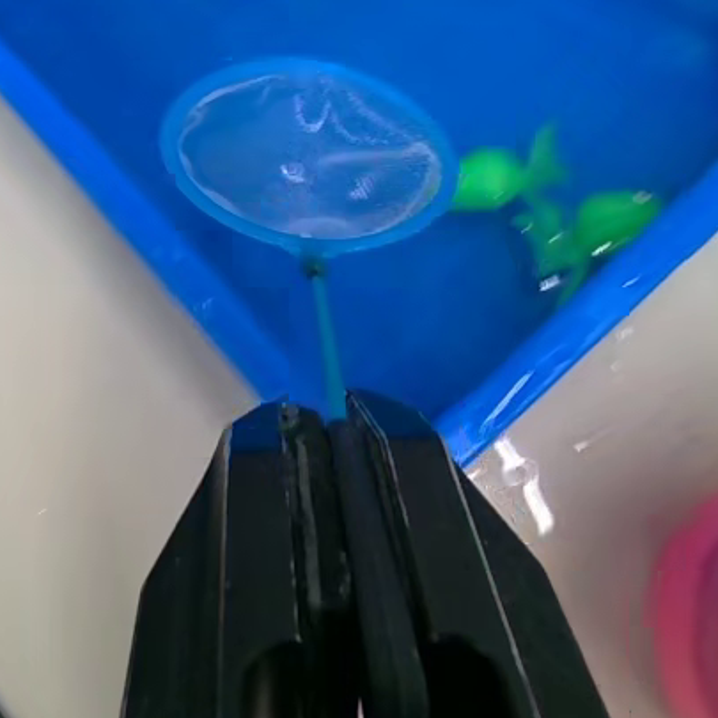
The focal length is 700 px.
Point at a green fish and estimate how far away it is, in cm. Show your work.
Pixel: (495, 178)
Edges: (497, 149), (514, 197)
Size in the image = √((514 - 497)² + (197 - 149)²) = 51 px
True size ≈ 1.6 cm
Distance = focal length × true size / size in the image = 700 × 1.6 / 51 = 22.0 cm
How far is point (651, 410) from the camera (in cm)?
19.8
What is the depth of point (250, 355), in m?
0.179
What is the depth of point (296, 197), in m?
0.182
